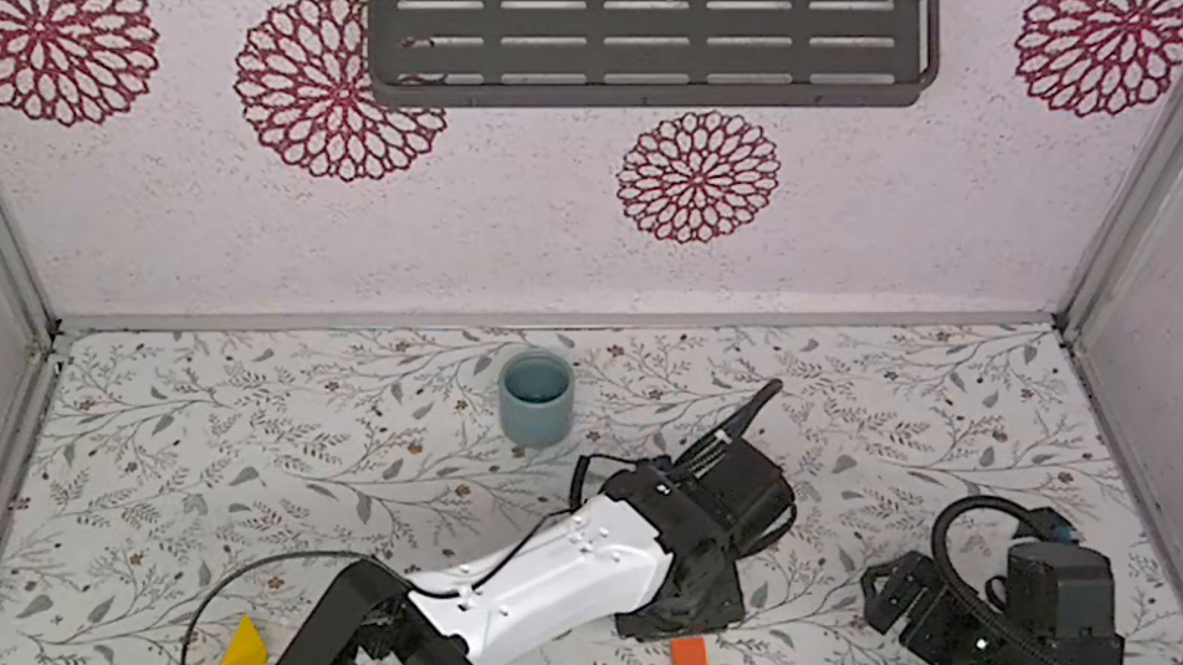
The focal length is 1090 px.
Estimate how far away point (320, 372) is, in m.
1.196
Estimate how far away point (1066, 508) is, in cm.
108.2
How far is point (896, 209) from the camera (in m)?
1.181
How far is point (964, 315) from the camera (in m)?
1.271
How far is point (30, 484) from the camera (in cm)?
110.6
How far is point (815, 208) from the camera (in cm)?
117.8
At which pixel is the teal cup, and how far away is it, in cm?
(534, 393), 111.1 cm
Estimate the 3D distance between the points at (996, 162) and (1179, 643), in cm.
50.2
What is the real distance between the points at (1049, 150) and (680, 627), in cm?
67.4
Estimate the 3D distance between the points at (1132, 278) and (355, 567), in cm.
100.7
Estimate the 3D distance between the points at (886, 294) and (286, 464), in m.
0.713
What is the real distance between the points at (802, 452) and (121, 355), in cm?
74.7
